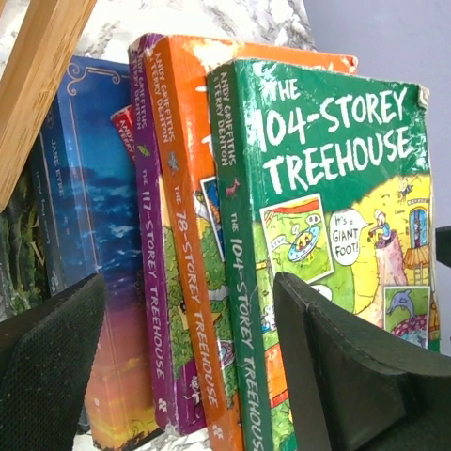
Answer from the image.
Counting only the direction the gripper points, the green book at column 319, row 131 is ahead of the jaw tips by 0.076 meters.
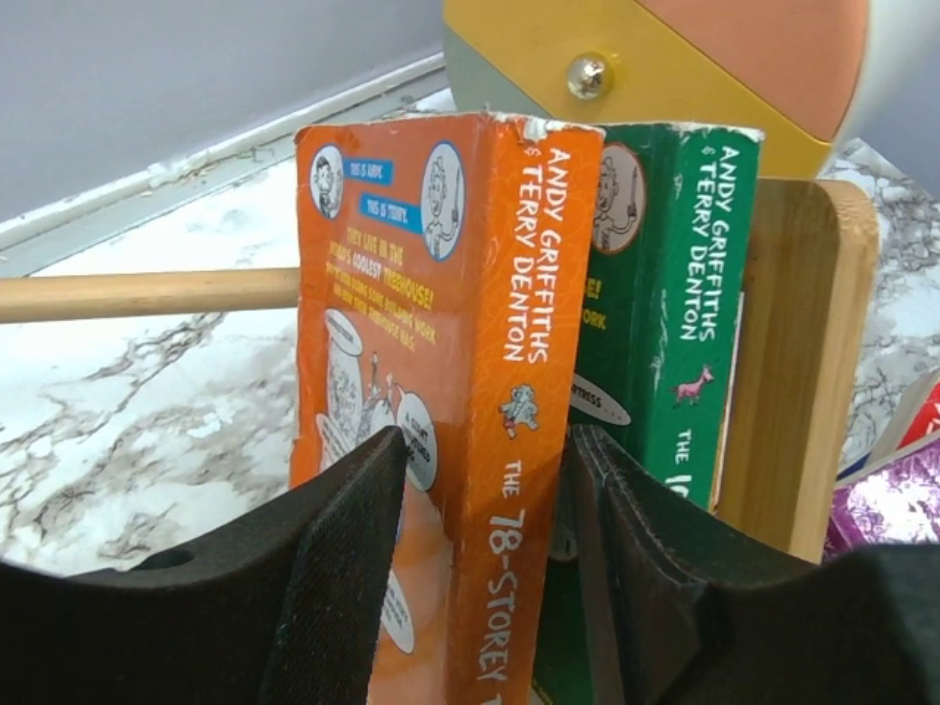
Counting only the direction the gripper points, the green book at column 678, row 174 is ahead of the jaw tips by 0.022 meters.
